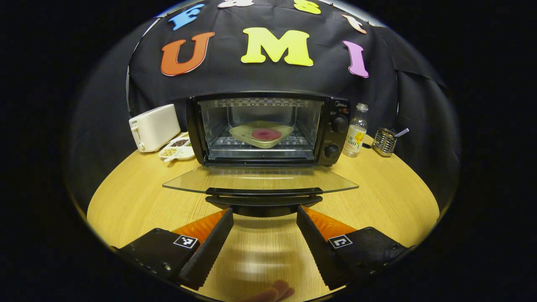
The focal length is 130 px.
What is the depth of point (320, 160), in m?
0.285
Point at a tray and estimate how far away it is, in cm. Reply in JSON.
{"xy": [241, 131], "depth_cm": 35.5}
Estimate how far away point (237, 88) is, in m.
0.507
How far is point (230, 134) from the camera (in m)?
0.362
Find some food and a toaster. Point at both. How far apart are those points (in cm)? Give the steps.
Food: at (265, 134), depth: about 33.9 cm
Toaster: at (155, 128), depth: about 34.0 cm
Gap across the image: about 38.6 cm
Depth gap = 34.0 - 33.9 = 0.1 cm
Distance = sqrt(gap across the image^2 + depth gap^2) = sqrt(38.6^2 + 0.1^2) = 38.6 cm
